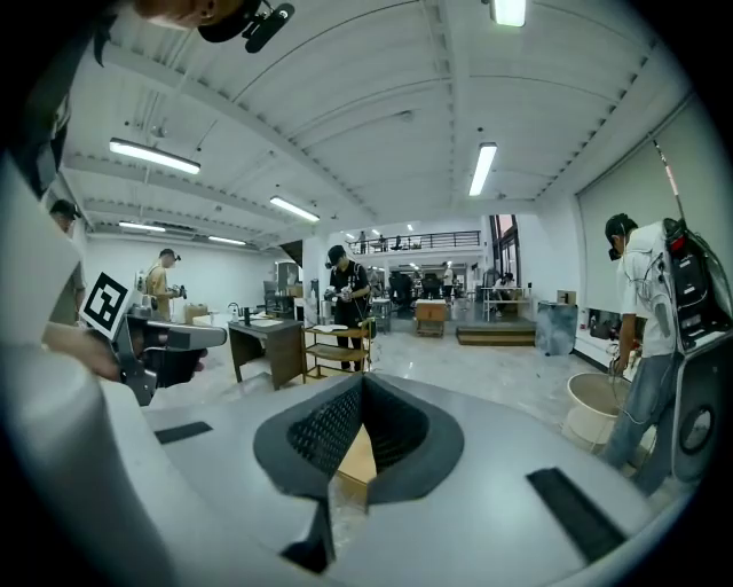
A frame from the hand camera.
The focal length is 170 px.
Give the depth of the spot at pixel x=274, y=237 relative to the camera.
4.80 m.
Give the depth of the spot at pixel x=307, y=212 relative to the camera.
3.05 m.
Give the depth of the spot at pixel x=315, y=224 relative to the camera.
4.36 m.
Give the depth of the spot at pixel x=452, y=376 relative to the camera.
1.85 m.
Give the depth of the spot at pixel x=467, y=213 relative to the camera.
3.21 m.
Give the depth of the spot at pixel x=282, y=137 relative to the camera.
1.49 m.
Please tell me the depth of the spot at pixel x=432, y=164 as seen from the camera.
2.11 m.
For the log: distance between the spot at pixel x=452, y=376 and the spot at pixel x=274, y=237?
5.52 m.
